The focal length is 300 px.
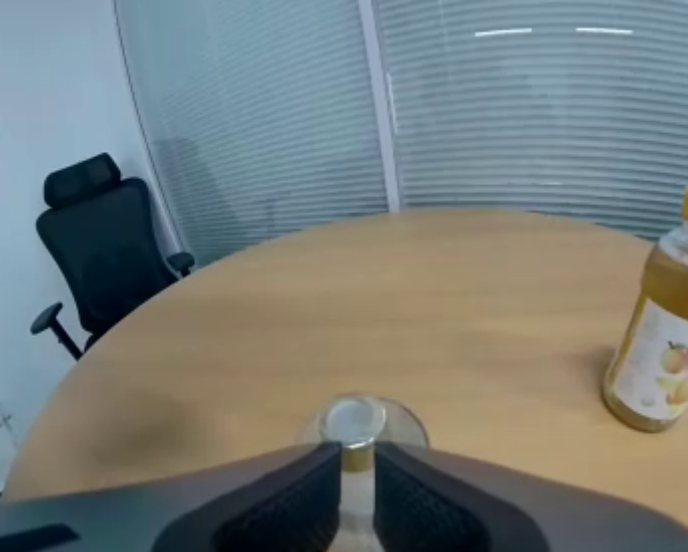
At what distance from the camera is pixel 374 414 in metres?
0.122

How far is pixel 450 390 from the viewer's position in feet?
0.777

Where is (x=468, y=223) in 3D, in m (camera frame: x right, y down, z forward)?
(0.260, -0.111, 0.606)

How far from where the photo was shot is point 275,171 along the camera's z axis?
3.090 feet

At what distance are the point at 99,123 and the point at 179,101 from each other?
1.812 ft

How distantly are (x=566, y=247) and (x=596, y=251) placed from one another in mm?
50

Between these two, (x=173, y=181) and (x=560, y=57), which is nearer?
(x=560, y=57)

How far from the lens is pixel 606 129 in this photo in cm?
50.0

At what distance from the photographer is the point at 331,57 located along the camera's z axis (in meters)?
0.702

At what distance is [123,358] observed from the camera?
1.197 ft

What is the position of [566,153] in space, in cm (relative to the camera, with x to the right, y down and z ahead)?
(49.5, -28.1, 56.7)

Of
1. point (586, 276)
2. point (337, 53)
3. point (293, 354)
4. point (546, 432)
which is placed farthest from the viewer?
point (337, 53)

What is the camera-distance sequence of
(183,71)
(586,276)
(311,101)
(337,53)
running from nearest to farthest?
(586,276), (337,53), (311,101), (183,71)

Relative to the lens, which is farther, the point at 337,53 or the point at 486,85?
the point at 337,53

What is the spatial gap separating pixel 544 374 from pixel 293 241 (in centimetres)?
56.7

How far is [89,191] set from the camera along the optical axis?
1.072 metres

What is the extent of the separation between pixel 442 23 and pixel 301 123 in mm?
450

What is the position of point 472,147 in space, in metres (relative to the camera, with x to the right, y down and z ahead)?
(0.302, -0.308, 0.664)

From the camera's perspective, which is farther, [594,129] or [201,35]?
[201,35]

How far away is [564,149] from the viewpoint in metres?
0.565

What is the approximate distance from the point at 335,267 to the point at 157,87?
112.5 centimetres

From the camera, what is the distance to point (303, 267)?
0.533 m

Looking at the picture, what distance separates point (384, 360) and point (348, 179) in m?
0.666
